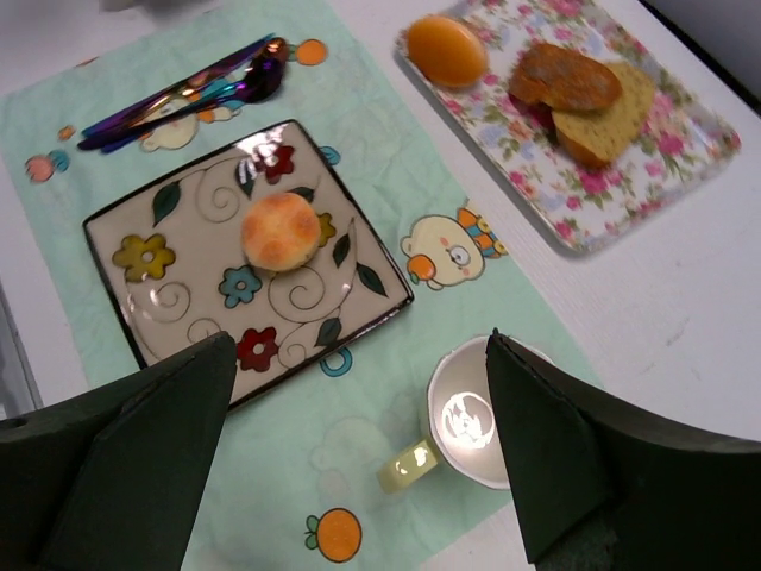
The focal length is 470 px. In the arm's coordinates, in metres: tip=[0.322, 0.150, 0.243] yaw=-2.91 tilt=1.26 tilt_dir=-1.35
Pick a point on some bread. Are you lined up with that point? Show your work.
Bread: at (281, 225)
Where the gripper would land if lowered straight down: (366, 420)
Offset right in the image: about -0.069 m
Offset up in the image: about 0.143 m
Image right, in the arm's axes = (cos(yaw), sin(yaw)) = (cos(-2.91), sin(-2.91)) = (-0.973, -0.230)
Image up, in the arm's axes = (-sin(yaw), cos(yaw)) = (0.230, -0.973)
Move = offset right * image right + offset up * image up = -0.069 * (-0.973, -0.230) + 0.143 * (0.230, -0.973) = (0.100, -0.123) m
New position = tip + move = (0.322, 0.150) + (0.100, -0.123) = (0.422, 0.027) m
Distance to move = sqrt(0.100^2 + (-0.123)^2) = 0.159 m
Lined up (within 0.02 m)? 0.159 >= 0.02, so no
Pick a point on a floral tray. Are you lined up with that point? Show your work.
Floral tray: at (685, 143)
Where the gripper would land if lowered straight down: (366, 420)
Offset right in the image: about 0.302 m
Offset up in the image: about 0.258 m
Image right, in the arm's axes = (cos(yaw), sin(yaw)) = (cos(-2.91), sin(-2.91)) = (-0.973, -0.230)
Image up, in the arm's axes = (-sin(yaw), cos(yaw)) = (0.230, -0.973)
Move = offset right * image right + offset up * image up = 0.302 * (-0.973, -0.230) + 0.258 * (0.230, -0.973) = (-0.235, -0.320) m
New position = tip + move = (0.322, 0.150) + (-0.235, -0.320) = (0.087, -0.170) m
Distance to move = sqrt((-0.235)^2 + (-0.320)^2) = 0.397 m
Lined up (within 0.02 m)? 0.397 >= 0.02, so no
